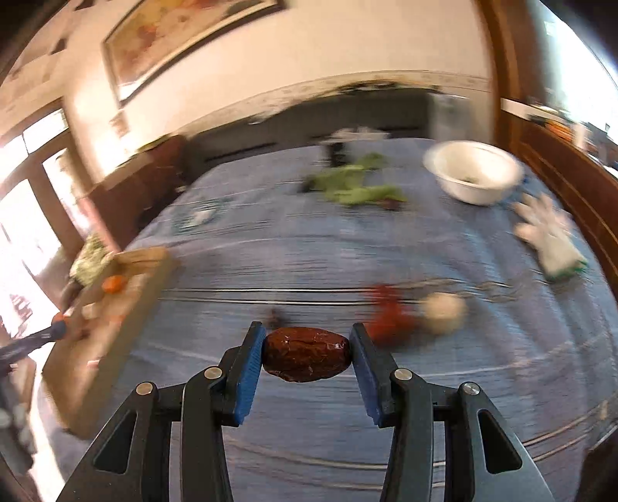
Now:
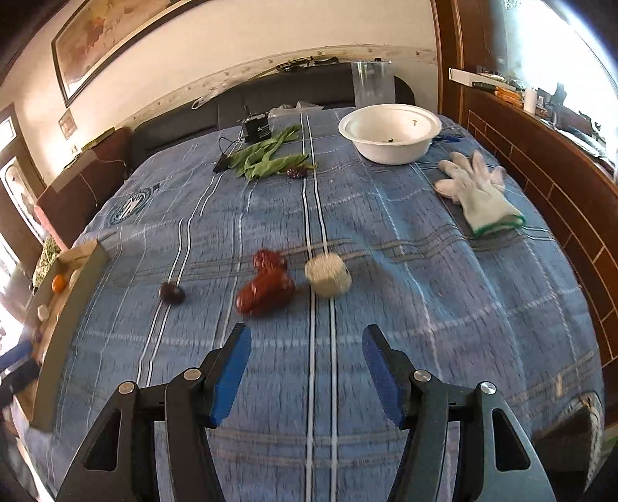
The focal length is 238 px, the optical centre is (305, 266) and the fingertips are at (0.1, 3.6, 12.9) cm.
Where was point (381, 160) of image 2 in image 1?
[467, 199]
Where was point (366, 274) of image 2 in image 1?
[471, 313]
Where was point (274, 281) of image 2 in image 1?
[392, 316]
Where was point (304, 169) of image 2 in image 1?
[396, 201]
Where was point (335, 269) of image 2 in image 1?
[452, 309]
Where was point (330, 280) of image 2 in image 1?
[447, 319]
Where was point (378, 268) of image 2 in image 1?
[482, 308]
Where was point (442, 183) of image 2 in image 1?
[520, 227]
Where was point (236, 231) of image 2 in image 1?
[338, 260]
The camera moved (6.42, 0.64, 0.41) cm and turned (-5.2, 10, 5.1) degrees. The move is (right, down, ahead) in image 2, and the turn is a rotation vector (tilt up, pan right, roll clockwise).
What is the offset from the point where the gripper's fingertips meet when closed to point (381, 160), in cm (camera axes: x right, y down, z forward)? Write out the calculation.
Match in image 1: (467, 199)
Lens distortion: too large to triangulate
Depth ≈ 28.4 cm
Right of the camera ≈ 10.3 cm
Down from the camera ≈ -14.3 cm
From the fingertips = (right, down, depth) − fingertips = (10.3, -14.3, 28.4) − (0.1, 3.6, 12.9) = (10.2, -17.9, 15.5) cm
Is that point where the fingertips would close? no
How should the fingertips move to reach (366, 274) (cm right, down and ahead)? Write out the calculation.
Match in image 1: (471, 313)
Lens distortion: too large to triangulate
Depth ≈ 18.4 cm
Right of the camera ≈ 4.9 cm
Down from the camera ≈ 0.6 cm
From the fingertips = (right, down, depth) − fingertips = (4.9, 0.6, 18.4) − (0.1, 3.6, 12.9) = (4.8, -3.0, 5.5) cm
Is that point where the fingertips would close? no
